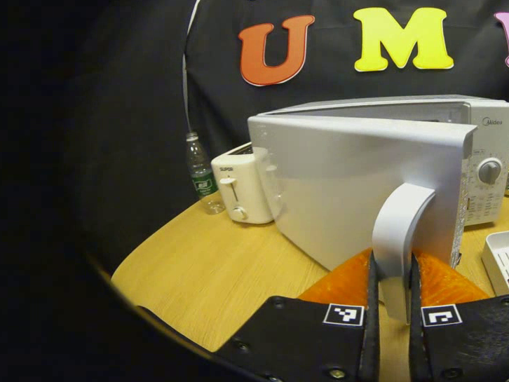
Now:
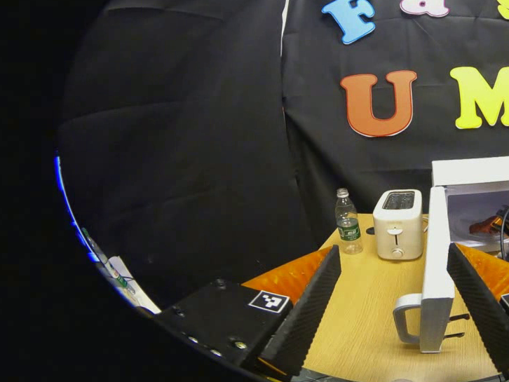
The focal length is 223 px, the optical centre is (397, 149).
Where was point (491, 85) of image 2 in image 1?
[403, 25]
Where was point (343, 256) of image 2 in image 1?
[199, 215]
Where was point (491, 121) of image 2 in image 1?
[400, 63]
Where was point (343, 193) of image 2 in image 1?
[193, 139]
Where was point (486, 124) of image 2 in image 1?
[394, 66]
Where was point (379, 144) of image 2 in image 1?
[272, 94]
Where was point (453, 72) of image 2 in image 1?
[358, 13]
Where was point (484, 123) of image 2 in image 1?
[390, 65]
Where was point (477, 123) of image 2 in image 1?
[381, 65]
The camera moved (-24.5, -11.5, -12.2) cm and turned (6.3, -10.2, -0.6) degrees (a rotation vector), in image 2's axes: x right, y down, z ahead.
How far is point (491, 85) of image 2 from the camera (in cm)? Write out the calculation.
Match in image 1: (403, 25)
Lens distortion: too large to triangulate
Estimated depth ≈ 84.3 cm
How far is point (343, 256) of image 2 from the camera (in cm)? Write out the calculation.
Match in image 1: (199, 215)
Lens distortion: too large to triangulate
Estimated depth ≈ 54.4 cm
